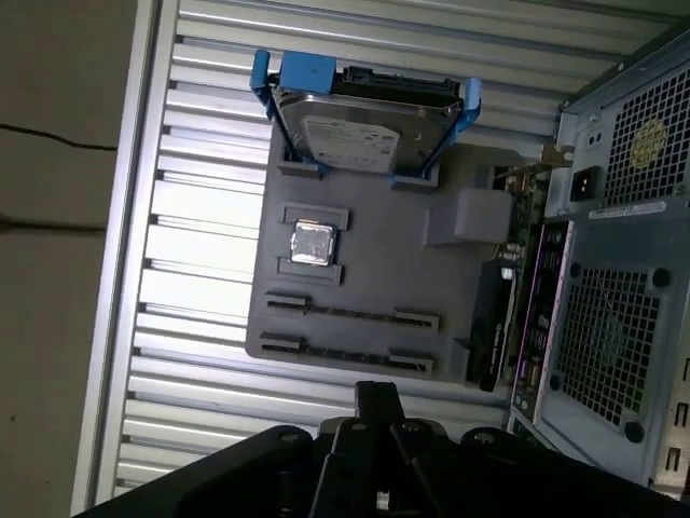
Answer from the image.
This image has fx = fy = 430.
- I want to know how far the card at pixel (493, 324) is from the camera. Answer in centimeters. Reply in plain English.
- Along the camera's viewing axis, the card at pixel (493, 324) is 29.8 centimeters out.
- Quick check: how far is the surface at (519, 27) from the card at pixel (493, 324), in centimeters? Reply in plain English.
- The real-world distance between the surface at (519, 27) and the card at pixel (493, 324) is approximately 26.2 centimeters.
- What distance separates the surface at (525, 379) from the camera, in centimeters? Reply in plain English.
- The camera is separated from the surface at (525, 379) by 34.5 centimeters.
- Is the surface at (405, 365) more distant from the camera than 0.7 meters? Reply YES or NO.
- NO
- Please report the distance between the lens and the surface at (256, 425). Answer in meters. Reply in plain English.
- Along the camera's viewing axis, the surface at (256, 425) is 0.379 meters out.
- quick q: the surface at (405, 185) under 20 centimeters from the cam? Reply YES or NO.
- NO
